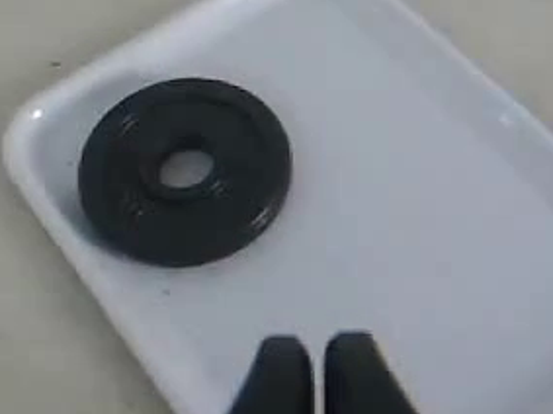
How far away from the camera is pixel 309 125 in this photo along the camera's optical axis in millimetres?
434

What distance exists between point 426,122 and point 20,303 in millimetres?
191

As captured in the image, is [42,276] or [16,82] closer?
[42,276]

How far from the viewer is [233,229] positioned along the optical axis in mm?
396

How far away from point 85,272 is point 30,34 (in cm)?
14.5

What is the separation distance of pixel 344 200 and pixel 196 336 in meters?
0.09

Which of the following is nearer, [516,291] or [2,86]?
[516,291]

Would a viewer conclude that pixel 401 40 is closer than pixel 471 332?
No

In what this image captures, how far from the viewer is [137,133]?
1.392ft

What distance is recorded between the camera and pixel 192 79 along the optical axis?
43.6 centimetres

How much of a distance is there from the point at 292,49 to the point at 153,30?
67mm

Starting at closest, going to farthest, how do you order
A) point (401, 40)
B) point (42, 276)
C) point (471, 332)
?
point (471, 332) → point (42, 276) → point (401, 40)

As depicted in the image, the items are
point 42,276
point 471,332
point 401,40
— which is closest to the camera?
point 471,332

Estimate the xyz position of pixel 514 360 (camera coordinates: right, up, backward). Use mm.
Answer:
(92, -59, -372)

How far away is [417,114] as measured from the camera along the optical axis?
43.3 centimetres

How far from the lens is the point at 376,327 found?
1.257ft

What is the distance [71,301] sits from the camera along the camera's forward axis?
40.3 centimetres

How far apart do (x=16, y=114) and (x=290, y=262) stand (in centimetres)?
14.5

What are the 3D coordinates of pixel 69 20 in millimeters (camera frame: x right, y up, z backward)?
(-103, 93, -482)

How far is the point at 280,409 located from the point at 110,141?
0.34 meters

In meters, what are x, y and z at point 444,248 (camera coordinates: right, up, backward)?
(0.070, -0.017, -0.398)

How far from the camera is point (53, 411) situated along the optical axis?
1.248 ft

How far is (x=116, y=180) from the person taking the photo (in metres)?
0.41
